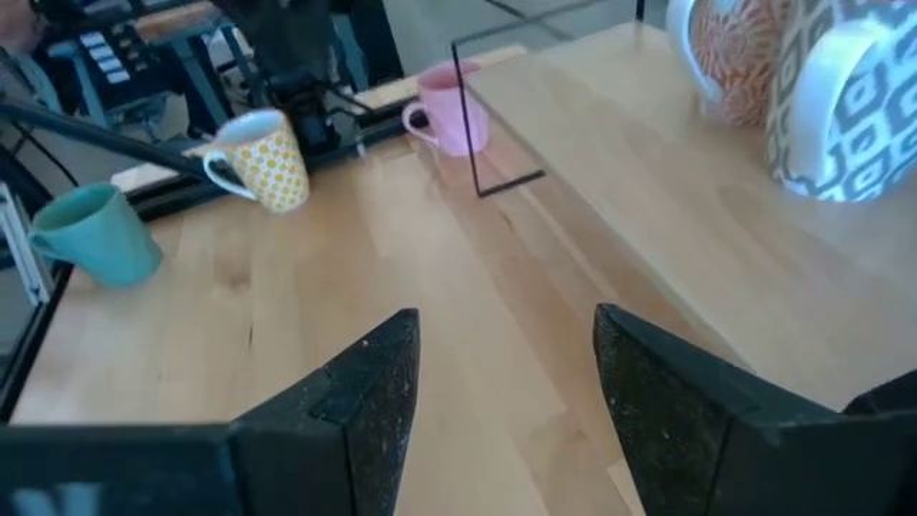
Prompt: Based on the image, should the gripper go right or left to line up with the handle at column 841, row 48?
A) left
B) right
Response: B) right

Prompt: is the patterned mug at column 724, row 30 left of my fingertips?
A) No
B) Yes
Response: A) No

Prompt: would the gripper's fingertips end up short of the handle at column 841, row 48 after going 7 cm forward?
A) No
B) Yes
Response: B) Yes

